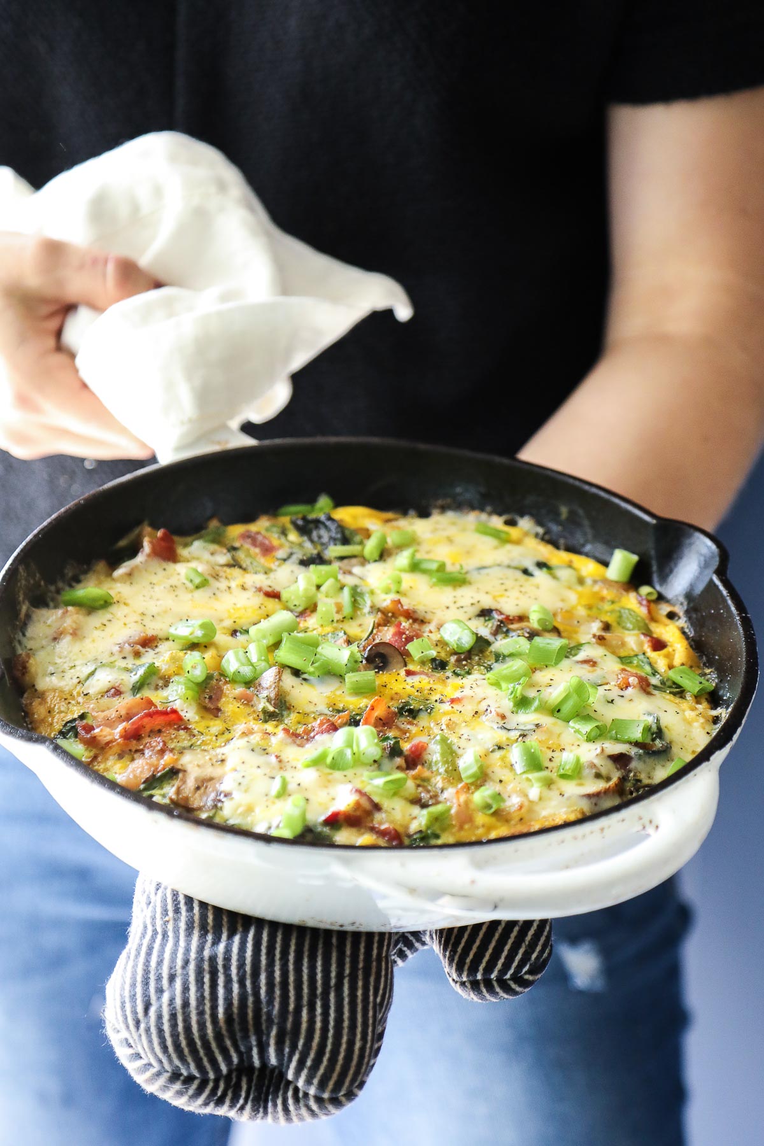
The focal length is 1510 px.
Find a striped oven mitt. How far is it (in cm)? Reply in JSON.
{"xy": [279, 1001], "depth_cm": 53.0}
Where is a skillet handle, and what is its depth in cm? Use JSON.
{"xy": [574, 879], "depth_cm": 49.0}
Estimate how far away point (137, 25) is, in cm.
73.9
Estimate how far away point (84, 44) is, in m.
0.738
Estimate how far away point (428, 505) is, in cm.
73.3
